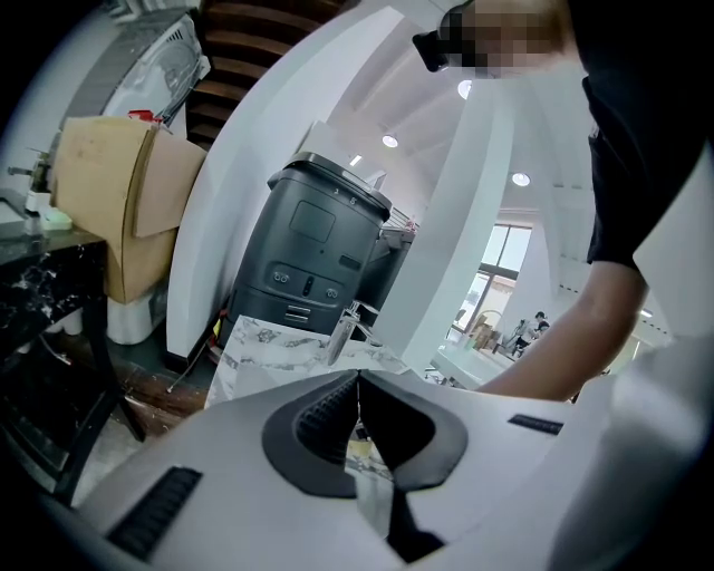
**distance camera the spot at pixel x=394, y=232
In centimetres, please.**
Depth: 104.4 cm.

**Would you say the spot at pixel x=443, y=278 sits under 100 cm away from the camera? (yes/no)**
yes

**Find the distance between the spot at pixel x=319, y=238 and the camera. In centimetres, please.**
Roughly 64.3 cm.

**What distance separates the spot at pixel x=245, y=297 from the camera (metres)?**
About 0.604 m.

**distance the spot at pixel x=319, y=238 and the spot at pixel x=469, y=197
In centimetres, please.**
Around 59.5 cm.

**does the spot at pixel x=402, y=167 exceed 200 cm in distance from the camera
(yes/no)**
yes

